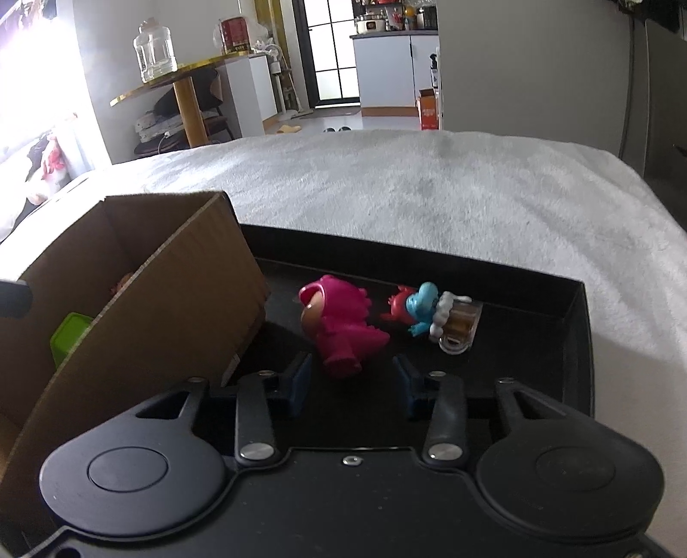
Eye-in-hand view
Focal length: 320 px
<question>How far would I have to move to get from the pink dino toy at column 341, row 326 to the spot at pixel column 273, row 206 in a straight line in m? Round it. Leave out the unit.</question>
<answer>0.26</answer>
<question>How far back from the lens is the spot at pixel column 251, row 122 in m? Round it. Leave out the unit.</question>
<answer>1.74</answer>
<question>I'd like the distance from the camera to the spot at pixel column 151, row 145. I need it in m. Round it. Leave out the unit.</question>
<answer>1.31</answer>
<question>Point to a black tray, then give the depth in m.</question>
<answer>column 576, row 326, 0.16 m</answer>
